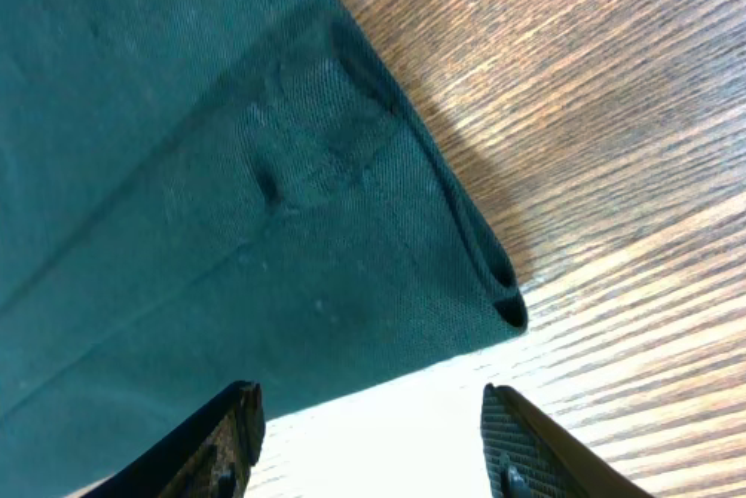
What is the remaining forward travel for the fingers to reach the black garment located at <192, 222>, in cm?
7.0 centimetres
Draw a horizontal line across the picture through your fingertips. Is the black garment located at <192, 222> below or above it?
above
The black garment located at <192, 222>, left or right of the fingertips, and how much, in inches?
2.3 inches to the left
